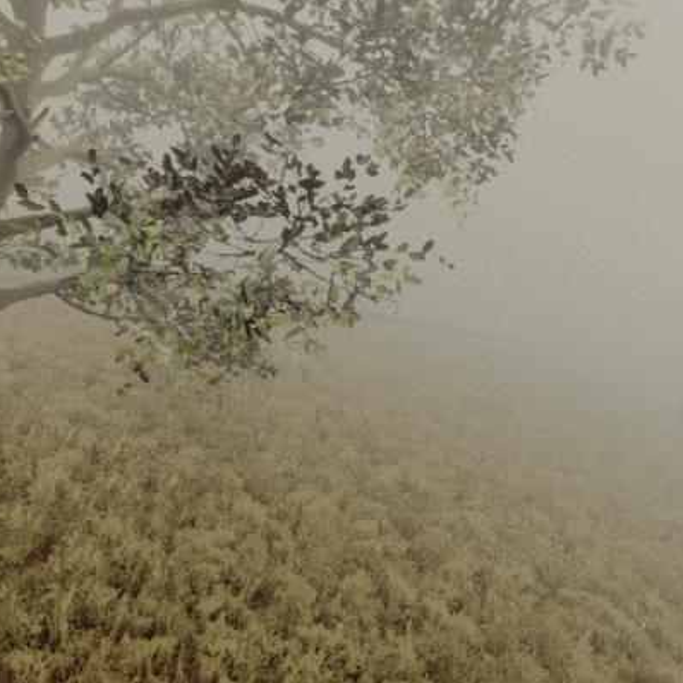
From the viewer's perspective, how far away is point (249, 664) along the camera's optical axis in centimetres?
646

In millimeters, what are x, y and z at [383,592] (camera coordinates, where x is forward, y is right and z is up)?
(8838, 636, -3844)

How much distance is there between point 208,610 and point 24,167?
271 inches

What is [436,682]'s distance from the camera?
760 centimetres

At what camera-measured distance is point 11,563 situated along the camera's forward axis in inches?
271

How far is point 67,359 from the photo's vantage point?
13.3m

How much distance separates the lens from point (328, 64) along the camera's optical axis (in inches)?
338

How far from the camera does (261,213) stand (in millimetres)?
5896

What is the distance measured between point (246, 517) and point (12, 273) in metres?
16.2

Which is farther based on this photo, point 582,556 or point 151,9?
point 582,556

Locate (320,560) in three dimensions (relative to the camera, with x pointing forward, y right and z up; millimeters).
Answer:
(8614, -338, -3280)

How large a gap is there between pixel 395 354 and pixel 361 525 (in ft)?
64.5

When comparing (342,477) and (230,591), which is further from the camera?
(342,477)

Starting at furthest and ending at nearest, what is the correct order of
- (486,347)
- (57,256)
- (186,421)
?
(486,347), (186,421), (57,256)

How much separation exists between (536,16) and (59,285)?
8632 mm

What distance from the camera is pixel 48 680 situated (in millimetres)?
5797

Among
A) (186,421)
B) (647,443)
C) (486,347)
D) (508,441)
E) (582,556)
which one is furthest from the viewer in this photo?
(486,347)

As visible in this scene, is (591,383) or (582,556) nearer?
(582,556)

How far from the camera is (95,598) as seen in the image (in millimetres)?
6611

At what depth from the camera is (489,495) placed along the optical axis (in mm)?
13776

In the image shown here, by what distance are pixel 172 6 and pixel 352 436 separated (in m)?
11.0

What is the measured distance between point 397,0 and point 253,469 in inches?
325
